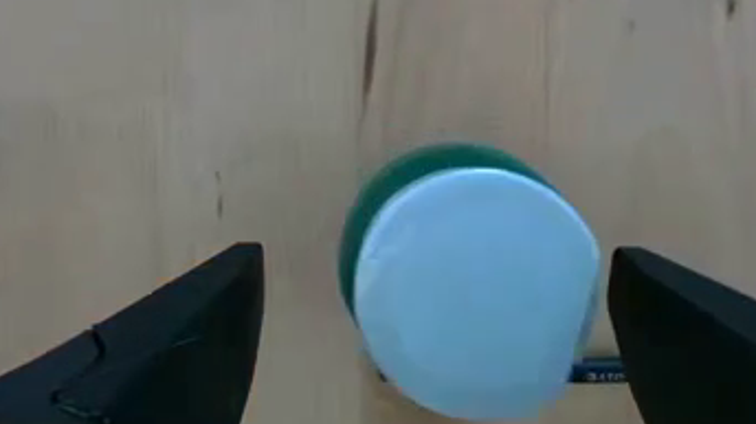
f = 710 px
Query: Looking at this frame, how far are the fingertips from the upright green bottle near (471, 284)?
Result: 0.035 meters
